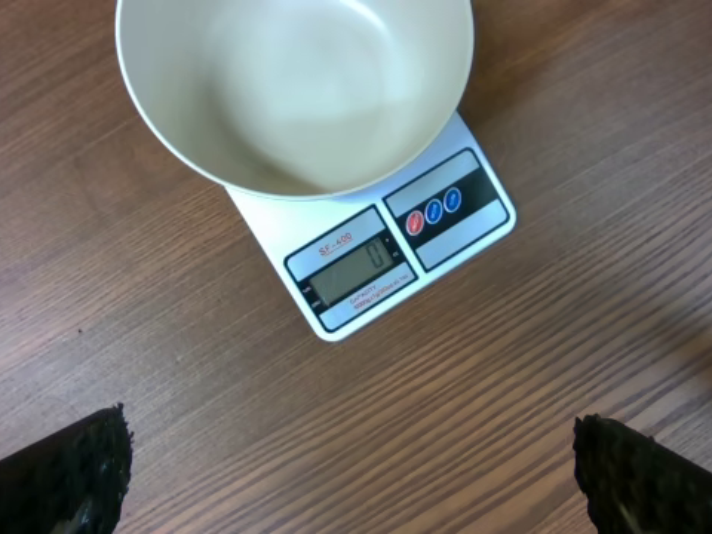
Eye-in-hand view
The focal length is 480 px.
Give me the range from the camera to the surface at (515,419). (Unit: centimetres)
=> Its depth is about 32.2 cm.
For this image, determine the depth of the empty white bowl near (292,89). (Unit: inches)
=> Roughly 11.8 in.
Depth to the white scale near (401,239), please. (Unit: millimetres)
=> Estimated at 306 mm.
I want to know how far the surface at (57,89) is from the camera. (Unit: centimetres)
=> 32.3 cm or so.
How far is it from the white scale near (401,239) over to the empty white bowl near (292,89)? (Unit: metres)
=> approx 0.115 m
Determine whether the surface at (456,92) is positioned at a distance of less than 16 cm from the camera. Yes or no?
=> No.
